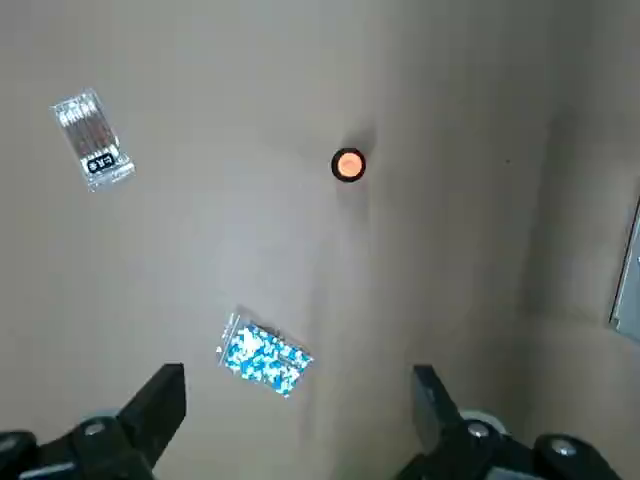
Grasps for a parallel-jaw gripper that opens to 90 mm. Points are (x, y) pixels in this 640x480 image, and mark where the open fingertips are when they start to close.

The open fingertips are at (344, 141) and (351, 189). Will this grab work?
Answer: Yes

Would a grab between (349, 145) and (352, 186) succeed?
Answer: Yes

